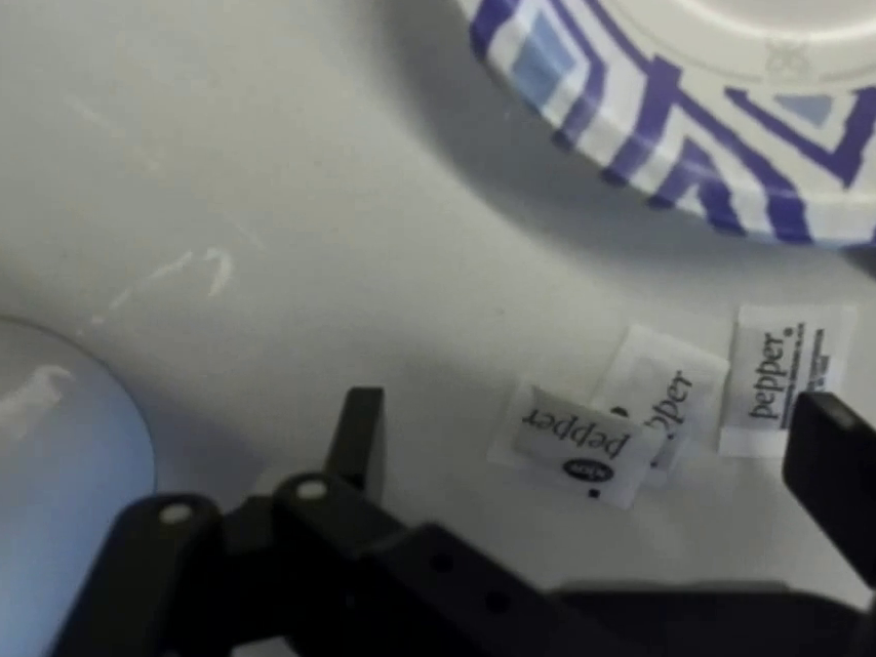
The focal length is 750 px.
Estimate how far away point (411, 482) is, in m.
0.193
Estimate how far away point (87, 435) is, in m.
0.168
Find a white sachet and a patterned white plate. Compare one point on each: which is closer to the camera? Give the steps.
White sachet: pixel (790, 337), depth ≈ 17.1 cm
Patterned white plate: pixel (831, 105), depth ≈ 14.0 cm
Comparison: 14.0 < 17.1
Closer: patterned white plate
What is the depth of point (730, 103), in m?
0.138
